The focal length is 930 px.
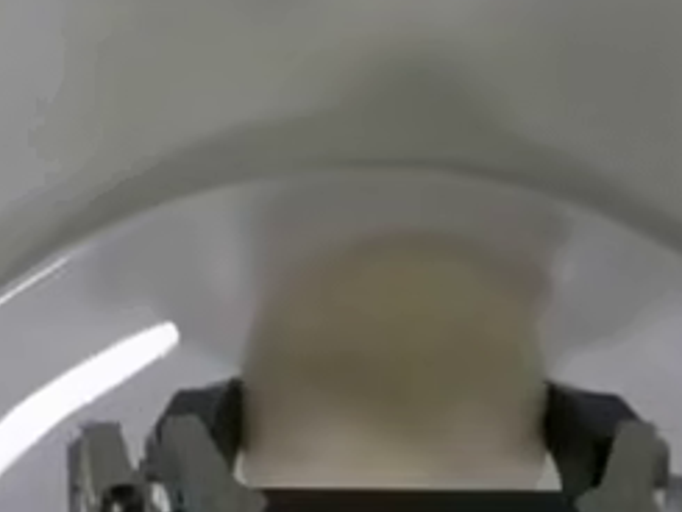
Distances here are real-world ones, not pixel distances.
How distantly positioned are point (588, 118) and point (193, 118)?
11.5 cm

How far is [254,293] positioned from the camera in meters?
0.24

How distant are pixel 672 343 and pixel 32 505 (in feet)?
0.57

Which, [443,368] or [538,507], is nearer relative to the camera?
[538,507]

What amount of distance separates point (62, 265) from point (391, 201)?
3.35 inches

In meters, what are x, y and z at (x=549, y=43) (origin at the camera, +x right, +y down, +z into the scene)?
(0.062, -0.063, 0.270)

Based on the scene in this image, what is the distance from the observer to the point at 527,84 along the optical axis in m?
0.27

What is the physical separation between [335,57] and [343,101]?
14mm

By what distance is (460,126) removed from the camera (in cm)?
26.7

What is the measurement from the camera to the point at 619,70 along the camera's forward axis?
269 mm

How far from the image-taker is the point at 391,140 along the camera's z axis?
26.6 cm

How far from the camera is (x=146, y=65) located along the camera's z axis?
0.27 m

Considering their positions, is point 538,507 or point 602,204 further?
point 602,204

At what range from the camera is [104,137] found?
265mm

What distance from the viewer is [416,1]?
0.27 metres

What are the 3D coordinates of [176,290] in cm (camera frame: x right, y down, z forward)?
(-4.3, 0.9, 24.2)

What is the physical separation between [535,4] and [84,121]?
0.14m

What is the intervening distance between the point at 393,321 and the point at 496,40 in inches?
3.72

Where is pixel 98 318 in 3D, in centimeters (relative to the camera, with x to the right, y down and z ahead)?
(-6.3, 1.6, 24.1)

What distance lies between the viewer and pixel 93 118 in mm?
266
